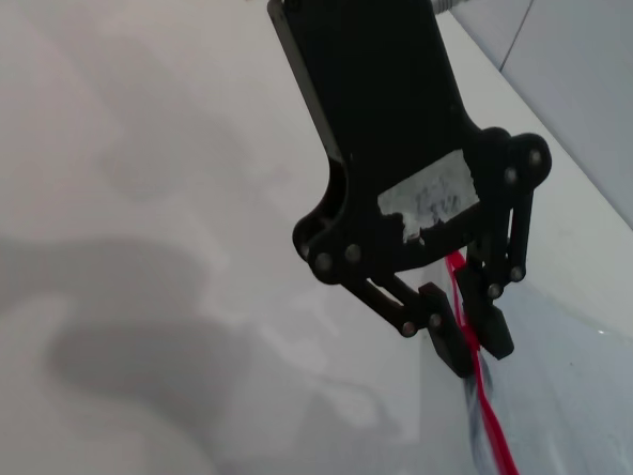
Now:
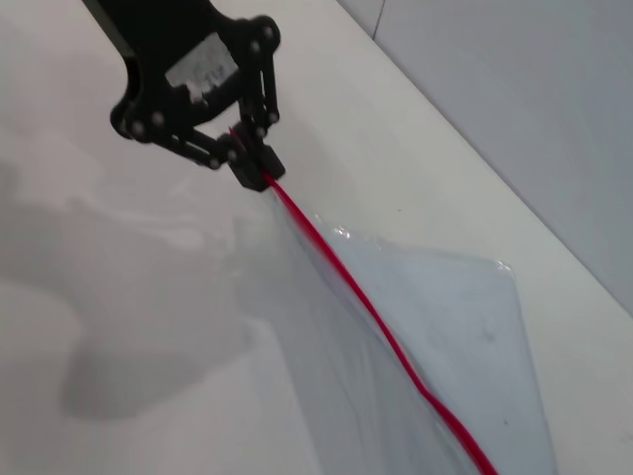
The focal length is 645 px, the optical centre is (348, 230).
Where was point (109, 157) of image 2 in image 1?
[235, 184]
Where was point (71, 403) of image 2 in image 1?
[189, 440]
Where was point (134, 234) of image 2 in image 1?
[255, 266]
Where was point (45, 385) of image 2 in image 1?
[166, 418]
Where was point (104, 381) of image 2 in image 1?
[222, 419]
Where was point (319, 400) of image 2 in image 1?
[433, 466]
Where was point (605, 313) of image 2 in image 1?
out of view
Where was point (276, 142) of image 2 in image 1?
hidden
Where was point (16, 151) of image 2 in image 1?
[149, 171]
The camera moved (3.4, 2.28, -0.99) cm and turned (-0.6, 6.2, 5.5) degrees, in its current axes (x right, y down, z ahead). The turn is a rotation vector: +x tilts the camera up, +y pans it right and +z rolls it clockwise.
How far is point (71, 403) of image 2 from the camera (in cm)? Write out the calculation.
Match in image 1: (189, 440)
Lens distortion: small
With the camera's turn undone = (189, 440) rotated by (0.6, -6.2, -5.5) degrees = (135, 457)
Disparity in x = 135 - 71 = 64 px
Pixels from centre = 135 - 348 = -213 px
Depth = (focal length × move right - pixels from centre × move ahead) / disparity = (645 × 3.4 - (-213) × (-0.99)) / 64 = (2193 - 210.87) / 64 = 1982.13 / 64 = 31.0 cm
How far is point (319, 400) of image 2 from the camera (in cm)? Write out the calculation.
Match in image 1: (433, 466)
Lens distortion: small
With the camera's turn undone = (433, 466) rotated by (0.6, -6.2, -5.5) degrees = (384, 450)
Disparity in x = 384 - 319 = 65 px
Pixels from centre = 384 - 348 = 36 px
Depth = (focal length × move right - pixels from centre × move ahead) / disparity = (645 × 3.4 - 36 × (-0.99)) / 65 = (2193 - (-35.64)) / 65 = 2228.64 / 65 = 34.3 cm
